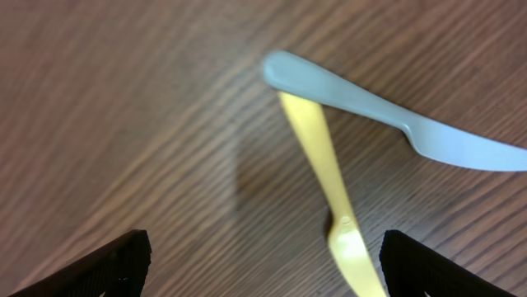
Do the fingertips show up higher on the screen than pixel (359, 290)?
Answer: yes
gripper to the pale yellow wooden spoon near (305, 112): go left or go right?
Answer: right
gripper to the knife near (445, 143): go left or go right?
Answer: right
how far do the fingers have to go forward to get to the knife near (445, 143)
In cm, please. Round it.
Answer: about 8 centimeters
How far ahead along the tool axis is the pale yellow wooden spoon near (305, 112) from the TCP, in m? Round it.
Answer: about 0.09 meters
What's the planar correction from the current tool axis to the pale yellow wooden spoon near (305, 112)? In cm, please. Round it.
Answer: 3 centimeters right, 2 centimeters up
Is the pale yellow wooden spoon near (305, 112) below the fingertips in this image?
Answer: no
